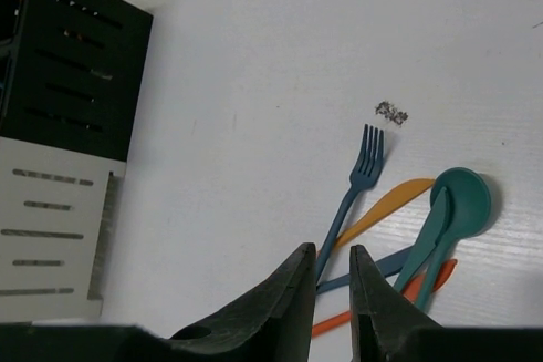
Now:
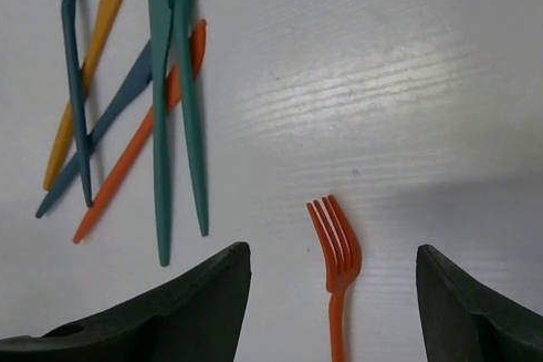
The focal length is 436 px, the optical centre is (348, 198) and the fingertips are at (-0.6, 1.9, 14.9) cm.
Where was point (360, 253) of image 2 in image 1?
out of view
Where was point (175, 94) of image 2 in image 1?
[409, 294]
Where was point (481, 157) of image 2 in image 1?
out of view
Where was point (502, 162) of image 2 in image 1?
out of view
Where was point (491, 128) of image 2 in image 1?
out of view
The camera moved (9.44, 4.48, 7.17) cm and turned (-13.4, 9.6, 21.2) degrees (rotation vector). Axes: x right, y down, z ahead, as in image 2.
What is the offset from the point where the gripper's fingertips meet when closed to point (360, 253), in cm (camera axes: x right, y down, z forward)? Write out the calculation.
In image 1: out of view, so can't triangulate
Estimated depth ≈ 21.8 cm
Right of the camera = (x − centre x) × depth ÷ focal length = (360 − 348) × 21.8 ÷ 436 = 0.6 cm
Down from the camera = (y − centre y) × depth ÷ focal length = (253 − 198) × 21.8 ÷ 436 = 2.8 cm
Offset = (right, down, depth) − fingertips = (0.6, 2.8, 21.8) − (-0.6, 1.9, 14.9) = (1.2, 0.9, 6.9) cm
Between the fingers? no
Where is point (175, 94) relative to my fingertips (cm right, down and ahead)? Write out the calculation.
In image 1: (409, 294)
Lens distortion: small
With the camera's turn undone = (409, 294) rotated by (13.4, -9.6, -21.2) degrees = (348, 178)
Shift in x = 348 − 175 = 173 px
Pixels from centre = 348 − 348 = 0 px
Depth = (focal length × move right − pixels from centre × move ahead) ÷ shift = (436 × 9.44 − 0 × 7.17) ÷ 173 = (4115.84 − 0) ÷ 173 = 4115.84 ÷ 173 = 23.8 cm
Right of the camera = (x − centre x) × depth ÷ focal length = (175 − 348) × 23.8 ÷ 436 = -9.4 cm
Down from the camera = (y − centre y) × depth ÷ focal length = (94 − 198) × 23.8 ÷ 436 = -5.7 cm
Offset = (right, down, depth) − fingertips = (-9.4, -5.7, 23.8) − (-0.6, 1.9, 14.9) = (-8.8, -7.6, 8.9) cm
Between the fingers? no
